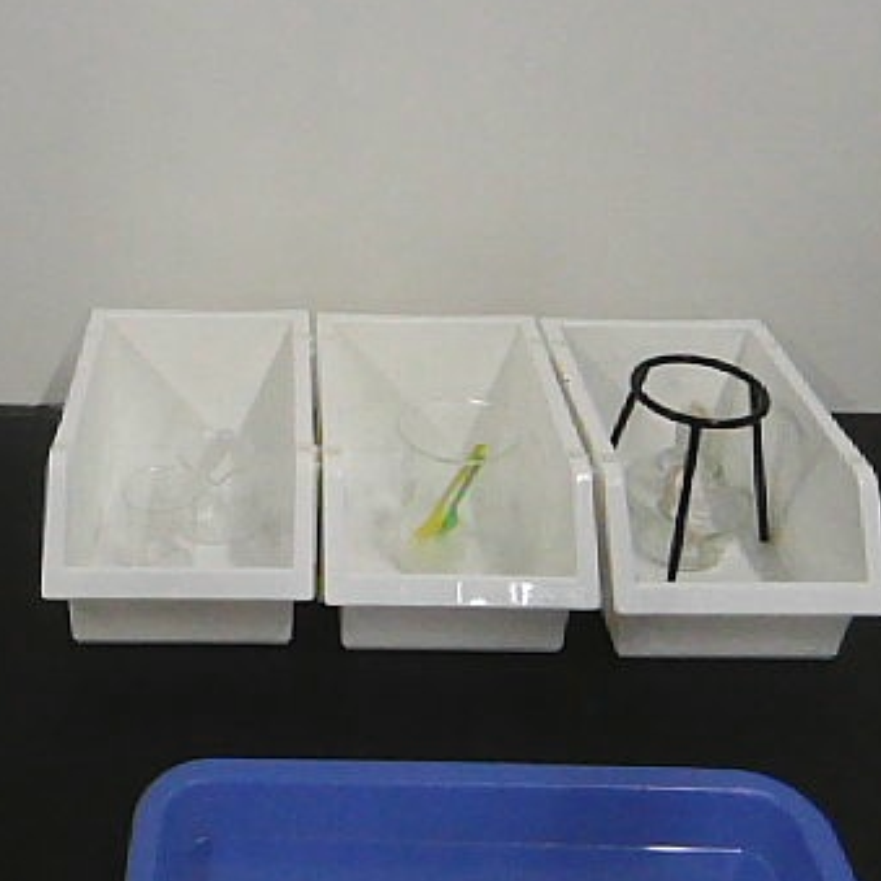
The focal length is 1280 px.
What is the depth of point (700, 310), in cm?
96.3
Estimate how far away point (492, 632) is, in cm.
74.6
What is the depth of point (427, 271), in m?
0.951
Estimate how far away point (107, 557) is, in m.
0.833
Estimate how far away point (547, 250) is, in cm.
93.8
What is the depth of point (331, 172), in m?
0.922
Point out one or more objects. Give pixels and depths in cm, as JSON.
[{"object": "black wire tripod stand", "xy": [632, 398], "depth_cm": 88.8}, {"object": "green plastic spatula", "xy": [448, 513], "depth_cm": 82.2}, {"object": "small beaker in middle bin", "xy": [435, 435], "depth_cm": 90.3}]
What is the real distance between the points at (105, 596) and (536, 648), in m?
0.254
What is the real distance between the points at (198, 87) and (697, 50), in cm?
34.7
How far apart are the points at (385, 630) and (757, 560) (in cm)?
26.4
